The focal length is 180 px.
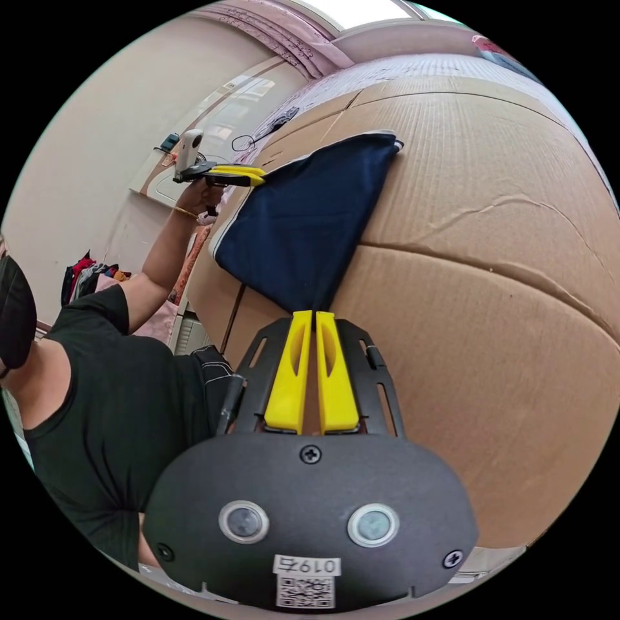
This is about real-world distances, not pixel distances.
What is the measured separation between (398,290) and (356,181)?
0.190 metres

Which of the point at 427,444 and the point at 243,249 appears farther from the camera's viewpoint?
the point at 243,249

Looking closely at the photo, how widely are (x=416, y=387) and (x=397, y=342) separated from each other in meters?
0.050

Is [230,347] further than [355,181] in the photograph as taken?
Yes

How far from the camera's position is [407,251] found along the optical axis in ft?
0.628

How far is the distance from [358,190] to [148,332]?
5.061 feet

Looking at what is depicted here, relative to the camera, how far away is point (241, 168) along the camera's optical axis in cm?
35.9

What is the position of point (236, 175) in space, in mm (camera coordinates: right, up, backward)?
(-179, 335, -343)

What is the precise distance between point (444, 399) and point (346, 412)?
0.458 ft

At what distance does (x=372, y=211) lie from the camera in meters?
0.228

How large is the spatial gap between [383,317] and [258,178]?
17.90 inches

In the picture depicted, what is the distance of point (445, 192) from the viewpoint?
16.8 cm

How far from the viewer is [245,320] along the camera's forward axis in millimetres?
382

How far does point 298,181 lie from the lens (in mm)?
329

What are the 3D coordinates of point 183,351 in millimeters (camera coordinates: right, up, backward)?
(-984, -288, -1179)

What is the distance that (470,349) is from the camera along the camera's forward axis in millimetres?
129

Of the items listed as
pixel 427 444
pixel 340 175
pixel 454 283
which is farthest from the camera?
pixel 340 175

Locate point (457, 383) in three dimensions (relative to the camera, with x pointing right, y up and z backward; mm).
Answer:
(137, -65, -129)

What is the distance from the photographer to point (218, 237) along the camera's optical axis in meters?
0.458

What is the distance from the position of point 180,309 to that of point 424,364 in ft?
4.512

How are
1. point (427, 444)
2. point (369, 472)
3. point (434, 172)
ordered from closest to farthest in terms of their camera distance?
point (369, 472)
point (427, 444)
point (434, 172)

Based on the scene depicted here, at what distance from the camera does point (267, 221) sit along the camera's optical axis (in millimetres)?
358

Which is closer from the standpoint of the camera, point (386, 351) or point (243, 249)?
point (386, 351)
